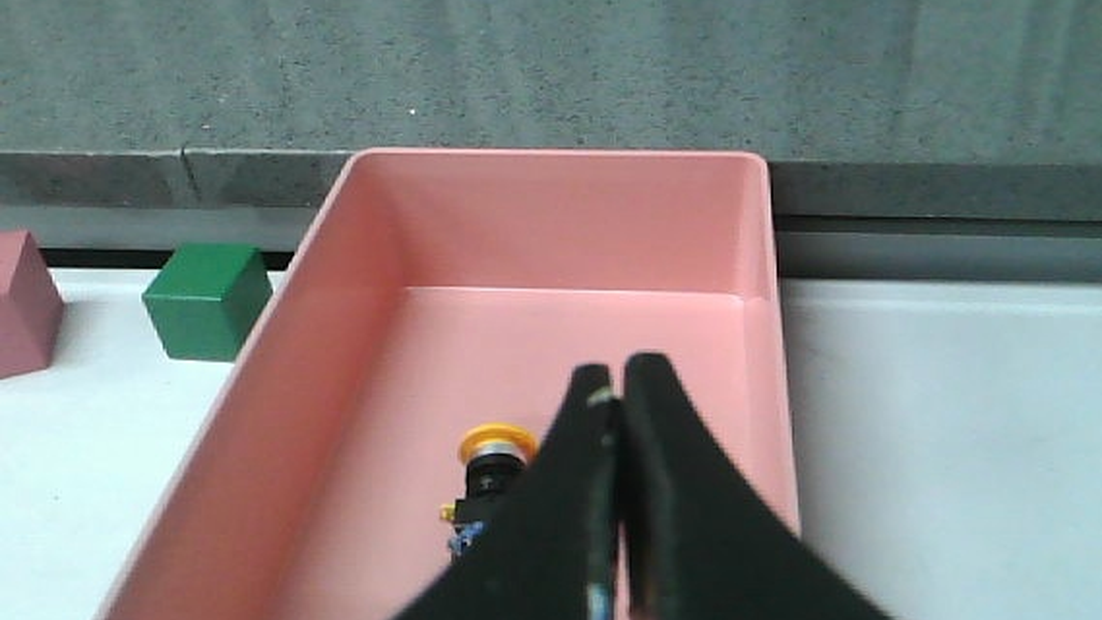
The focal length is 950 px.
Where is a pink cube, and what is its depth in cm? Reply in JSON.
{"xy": [31, 305], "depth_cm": 55.6}
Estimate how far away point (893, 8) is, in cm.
71.4
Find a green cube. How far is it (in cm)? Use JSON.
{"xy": [208, 295], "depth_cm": 53.6}
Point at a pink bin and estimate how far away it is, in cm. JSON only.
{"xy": [454, 281], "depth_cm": 59.5}
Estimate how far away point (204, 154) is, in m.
0.572
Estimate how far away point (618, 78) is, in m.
0.639
